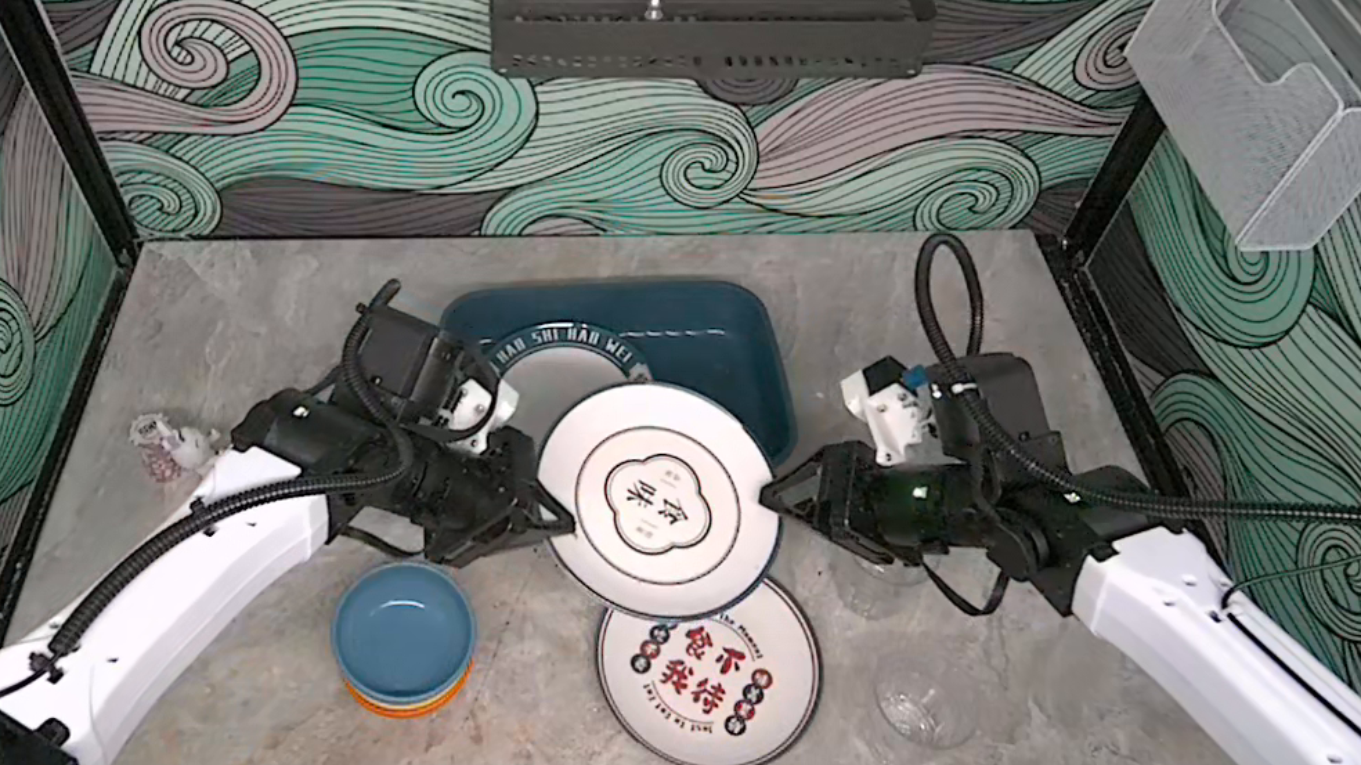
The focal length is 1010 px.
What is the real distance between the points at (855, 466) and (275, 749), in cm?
53.8
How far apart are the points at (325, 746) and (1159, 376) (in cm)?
97.4
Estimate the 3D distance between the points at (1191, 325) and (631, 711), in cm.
74.0
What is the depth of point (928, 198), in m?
1.257
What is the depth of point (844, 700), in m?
0.884
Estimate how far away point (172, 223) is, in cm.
127.2
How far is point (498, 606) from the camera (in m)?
0.938
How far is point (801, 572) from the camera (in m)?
0.960
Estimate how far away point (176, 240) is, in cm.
128.1
